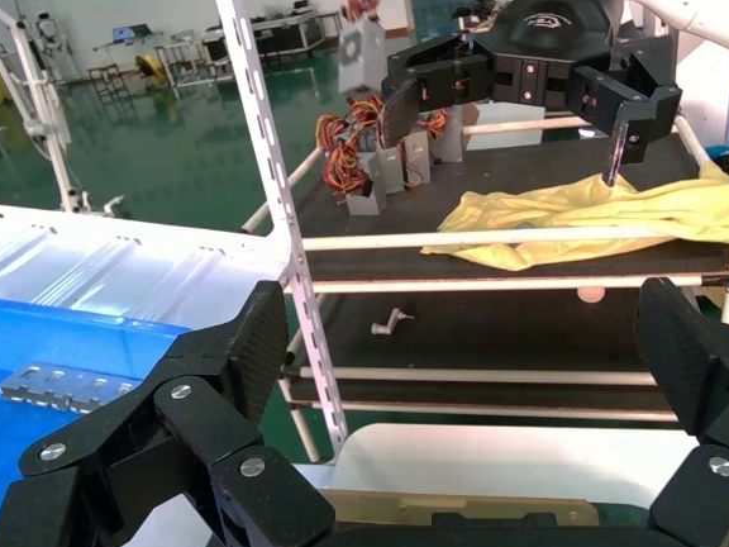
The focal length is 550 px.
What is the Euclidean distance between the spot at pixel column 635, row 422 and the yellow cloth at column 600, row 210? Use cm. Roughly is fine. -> 53 cm
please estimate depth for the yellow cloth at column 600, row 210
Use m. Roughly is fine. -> 1.16 m
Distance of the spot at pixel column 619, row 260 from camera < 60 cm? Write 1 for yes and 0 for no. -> 0
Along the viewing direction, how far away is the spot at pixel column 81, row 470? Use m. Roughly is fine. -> 0.10 m
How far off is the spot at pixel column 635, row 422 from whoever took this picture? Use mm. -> 1277 mm
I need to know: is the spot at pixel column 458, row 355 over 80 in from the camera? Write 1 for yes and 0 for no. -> 0
